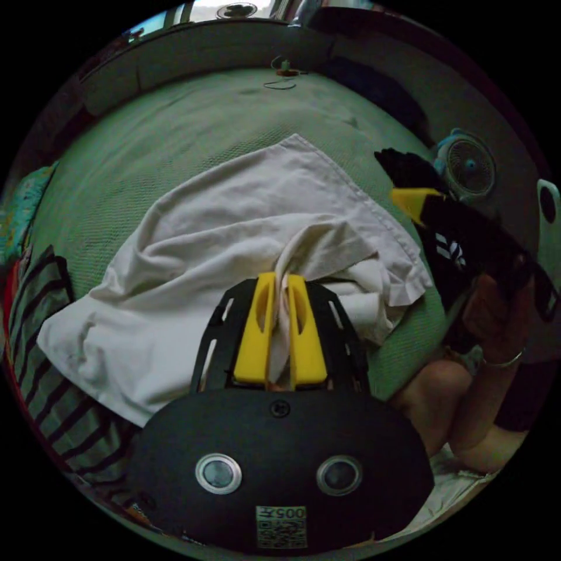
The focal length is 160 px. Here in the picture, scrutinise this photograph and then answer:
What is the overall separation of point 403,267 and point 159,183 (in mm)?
428

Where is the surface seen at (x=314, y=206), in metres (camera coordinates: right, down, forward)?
(0.048, -0.120, 0.234)

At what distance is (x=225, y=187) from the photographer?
214mm

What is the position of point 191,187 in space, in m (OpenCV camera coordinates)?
(-0.135, -0.145, 0.197)

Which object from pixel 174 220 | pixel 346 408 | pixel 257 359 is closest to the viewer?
pixel 346 408

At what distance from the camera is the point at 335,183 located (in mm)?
251

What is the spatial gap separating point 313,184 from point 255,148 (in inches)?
5.11

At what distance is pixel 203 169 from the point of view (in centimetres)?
21.2

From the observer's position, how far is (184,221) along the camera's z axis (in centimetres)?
18.6

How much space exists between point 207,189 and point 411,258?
349 mm

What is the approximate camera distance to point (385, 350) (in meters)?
0.217

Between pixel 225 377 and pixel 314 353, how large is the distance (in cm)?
4.1

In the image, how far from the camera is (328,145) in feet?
0.903

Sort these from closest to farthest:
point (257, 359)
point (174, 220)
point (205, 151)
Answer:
point (257, 359) < point (174, 220) < point (205, 151)

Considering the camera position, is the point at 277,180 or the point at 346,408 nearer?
the point at 346,408

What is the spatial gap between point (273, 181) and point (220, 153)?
0.378 ft

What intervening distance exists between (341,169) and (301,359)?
333mm

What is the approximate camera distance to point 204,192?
20.4 centimetres

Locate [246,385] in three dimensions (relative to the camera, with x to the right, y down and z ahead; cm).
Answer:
(-1.5, 4.2, 6.2)

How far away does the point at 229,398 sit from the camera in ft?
0.158

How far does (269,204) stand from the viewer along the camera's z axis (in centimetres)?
22.2

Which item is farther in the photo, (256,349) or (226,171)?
(226,171)
